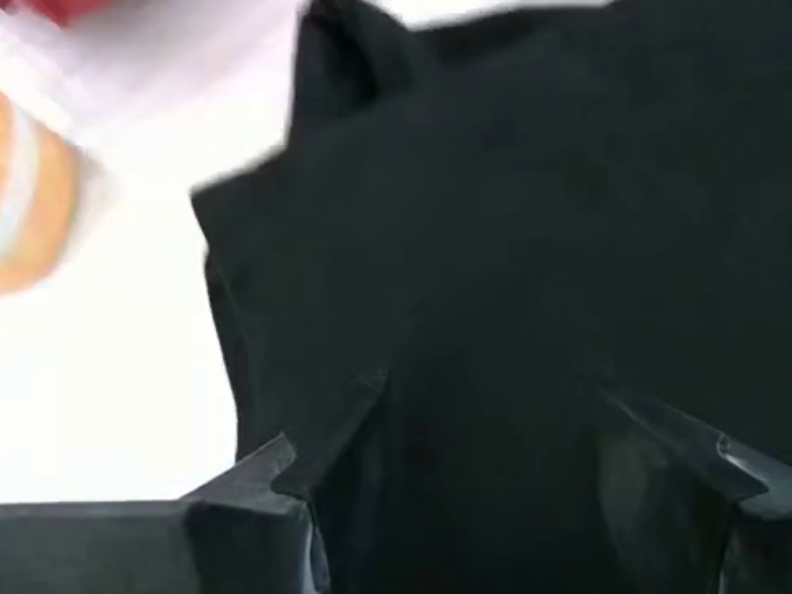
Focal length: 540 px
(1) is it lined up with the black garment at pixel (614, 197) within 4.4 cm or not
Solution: nope
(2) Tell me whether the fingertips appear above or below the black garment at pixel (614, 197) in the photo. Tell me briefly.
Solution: In the photo, the fingertips are below the black garment at pixel (614, 197).
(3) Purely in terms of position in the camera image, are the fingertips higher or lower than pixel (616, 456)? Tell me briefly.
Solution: In the camera image, the fingertips appear higher than pixel (616, 456).
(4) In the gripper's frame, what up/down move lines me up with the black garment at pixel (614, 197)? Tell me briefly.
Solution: Shift 2.6 cm up.
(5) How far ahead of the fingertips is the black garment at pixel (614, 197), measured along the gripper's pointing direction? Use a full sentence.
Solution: The gripper's remaining advance to be level with the black garment at pixel (614, 197) is 9.5 cm.
